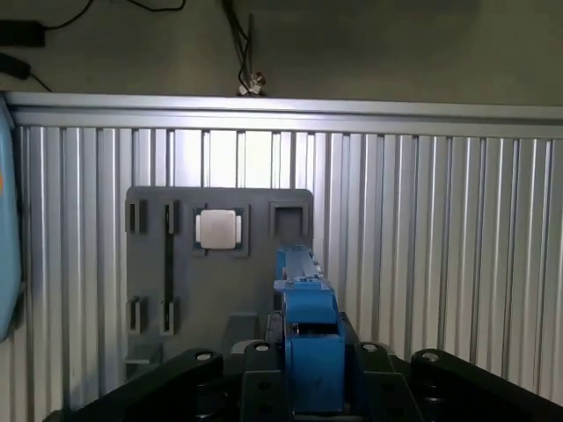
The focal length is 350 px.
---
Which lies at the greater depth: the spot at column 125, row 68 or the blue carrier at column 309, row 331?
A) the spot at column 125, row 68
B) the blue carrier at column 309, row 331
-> A
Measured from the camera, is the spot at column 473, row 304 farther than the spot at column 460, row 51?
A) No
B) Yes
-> A
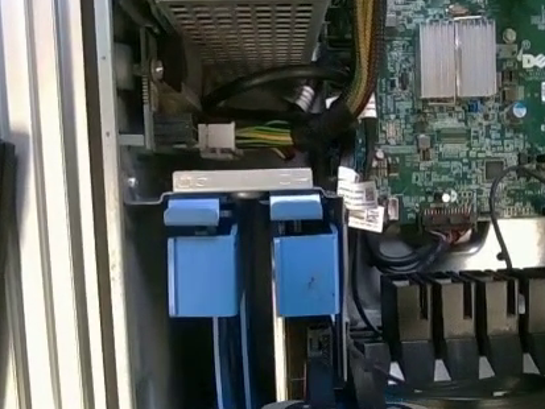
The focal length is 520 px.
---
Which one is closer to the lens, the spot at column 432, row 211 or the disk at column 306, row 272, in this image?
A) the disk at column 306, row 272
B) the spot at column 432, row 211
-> A
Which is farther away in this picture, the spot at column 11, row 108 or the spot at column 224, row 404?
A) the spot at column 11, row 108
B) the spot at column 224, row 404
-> A
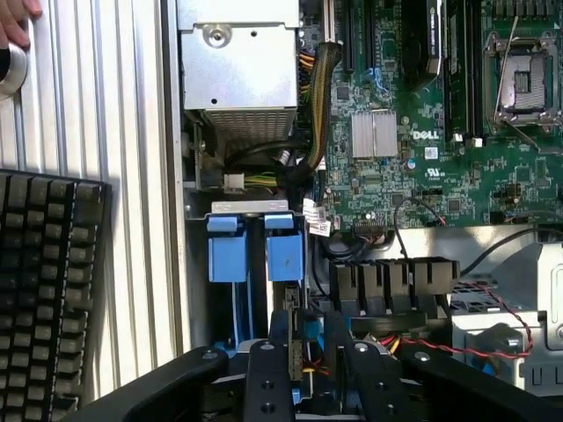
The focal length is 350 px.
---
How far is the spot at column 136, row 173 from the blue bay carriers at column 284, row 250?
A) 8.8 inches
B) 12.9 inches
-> A
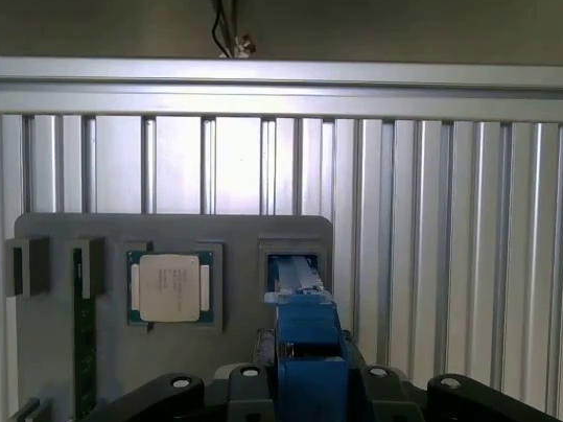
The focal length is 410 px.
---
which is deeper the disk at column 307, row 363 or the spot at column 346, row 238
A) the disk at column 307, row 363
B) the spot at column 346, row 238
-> B
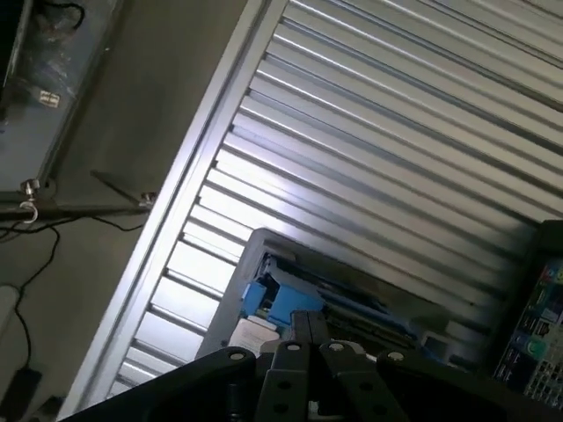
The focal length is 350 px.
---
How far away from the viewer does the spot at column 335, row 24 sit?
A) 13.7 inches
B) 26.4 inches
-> A
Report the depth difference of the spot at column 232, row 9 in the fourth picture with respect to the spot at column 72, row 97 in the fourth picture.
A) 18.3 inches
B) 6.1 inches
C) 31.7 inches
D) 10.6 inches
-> C
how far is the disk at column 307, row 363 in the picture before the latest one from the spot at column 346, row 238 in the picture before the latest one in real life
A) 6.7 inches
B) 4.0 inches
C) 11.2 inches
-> A
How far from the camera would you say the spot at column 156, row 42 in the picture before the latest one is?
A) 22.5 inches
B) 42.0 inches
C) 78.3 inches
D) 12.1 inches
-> B
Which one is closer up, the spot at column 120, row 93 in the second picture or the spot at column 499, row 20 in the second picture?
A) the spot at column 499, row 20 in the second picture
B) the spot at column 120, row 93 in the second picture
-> B
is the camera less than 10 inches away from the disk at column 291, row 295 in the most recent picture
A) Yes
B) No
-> A
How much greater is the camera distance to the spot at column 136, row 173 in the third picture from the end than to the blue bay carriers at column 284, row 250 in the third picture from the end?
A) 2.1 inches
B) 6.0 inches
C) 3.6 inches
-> B
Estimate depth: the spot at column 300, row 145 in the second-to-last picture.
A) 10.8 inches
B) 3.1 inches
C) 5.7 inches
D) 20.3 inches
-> A
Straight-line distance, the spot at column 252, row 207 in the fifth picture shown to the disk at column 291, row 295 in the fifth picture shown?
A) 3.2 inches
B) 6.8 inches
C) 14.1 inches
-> B
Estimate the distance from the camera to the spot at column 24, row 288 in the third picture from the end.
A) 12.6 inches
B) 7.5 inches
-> A
